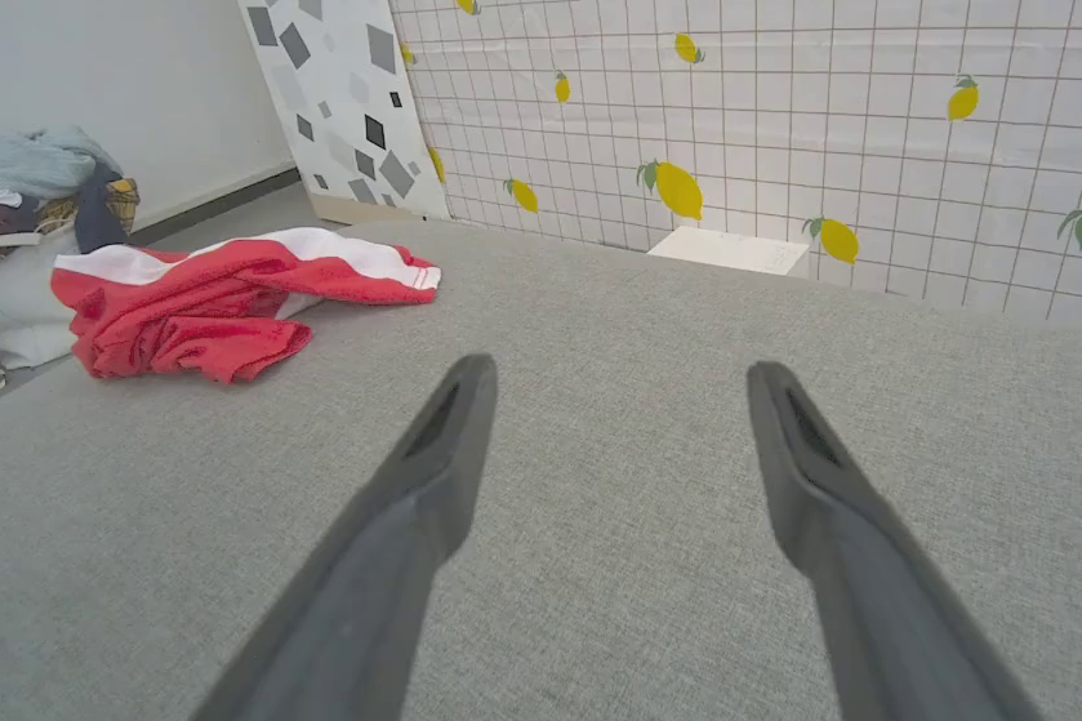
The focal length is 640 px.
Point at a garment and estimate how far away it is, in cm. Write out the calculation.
Location: (183, 311)
Edge pixels: (71, 324), (436, 288)
Size in pixels = √((436 − 71)² + (324 − 288)²) = 367 px
Physical size ≈ 24.0 cm
Depth = focal length × physical size / size in pixels = 640 × 24.0 / 367 = 41.9 cm
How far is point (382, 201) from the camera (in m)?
1.50
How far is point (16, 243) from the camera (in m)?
1.16
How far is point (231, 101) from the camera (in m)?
1.82
